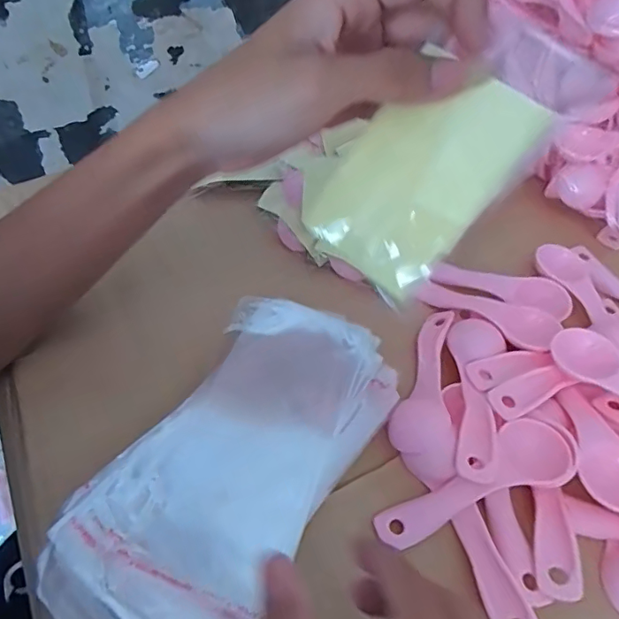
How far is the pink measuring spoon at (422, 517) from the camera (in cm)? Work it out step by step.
Edges: (374, 524), (572, 445)
Real size across the view ~ 11.4 cm
Size in the image = sqrt((572 - 374)**2 + (524 - 445)**2) = 213 px
Focal length ~ 500 px
Depth = focal length * real size / size in the image = 500 * 11.4 / 213 = 26.8 cm
